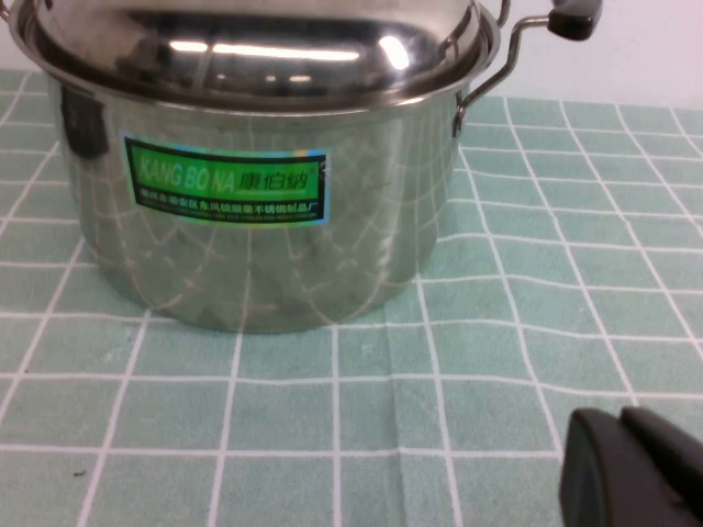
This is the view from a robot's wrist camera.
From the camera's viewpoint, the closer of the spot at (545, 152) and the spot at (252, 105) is the spot at (252, 105).
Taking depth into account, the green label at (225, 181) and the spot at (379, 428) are 5.0 inches apart.
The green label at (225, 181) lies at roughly 10.7 inches from the camera.
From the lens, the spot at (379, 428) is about 11.8 inches away.
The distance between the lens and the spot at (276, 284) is 12.5 inches.
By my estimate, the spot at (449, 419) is 12.1 inches from the camera.
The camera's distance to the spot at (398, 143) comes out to 11.5 inches.
